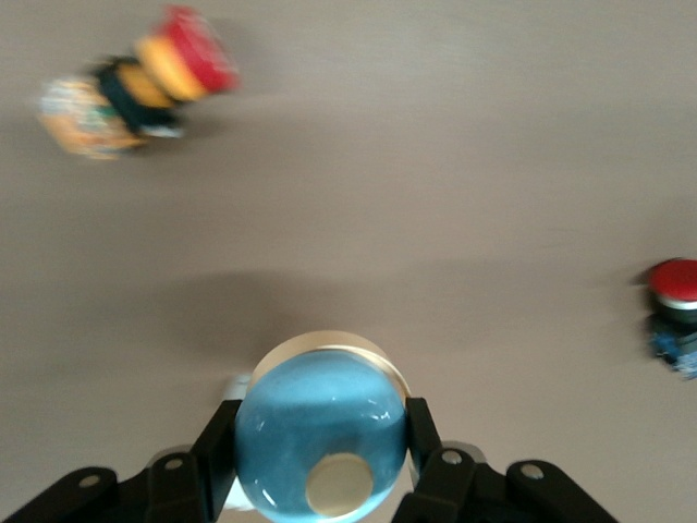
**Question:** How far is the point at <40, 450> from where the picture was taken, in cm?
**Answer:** 27.2 cm

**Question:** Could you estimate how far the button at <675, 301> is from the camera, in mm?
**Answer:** 263 mm

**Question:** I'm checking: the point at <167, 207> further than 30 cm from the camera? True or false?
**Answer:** false

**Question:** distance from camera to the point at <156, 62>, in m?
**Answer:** 0.175 m

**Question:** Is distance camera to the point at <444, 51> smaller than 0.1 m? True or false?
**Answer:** false

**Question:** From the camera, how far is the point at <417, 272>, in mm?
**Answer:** 259 mm

